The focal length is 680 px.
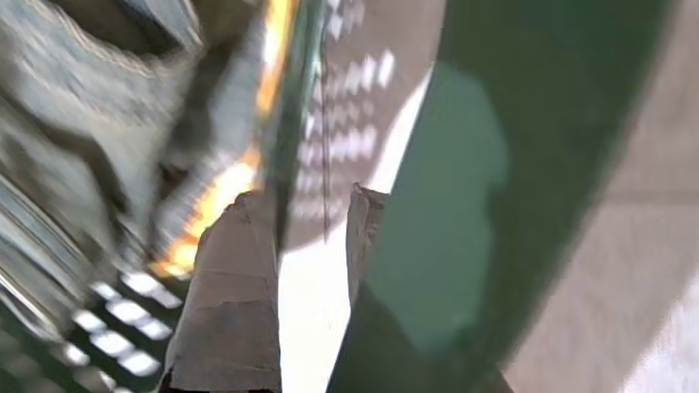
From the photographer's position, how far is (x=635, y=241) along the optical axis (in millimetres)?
428

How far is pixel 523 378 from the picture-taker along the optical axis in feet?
1.506

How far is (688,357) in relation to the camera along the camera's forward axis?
0.453 metres

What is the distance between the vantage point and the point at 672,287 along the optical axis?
43.8 cm

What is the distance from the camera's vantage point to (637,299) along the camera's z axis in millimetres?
440

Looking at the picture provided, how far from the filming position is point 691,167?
41.3cm
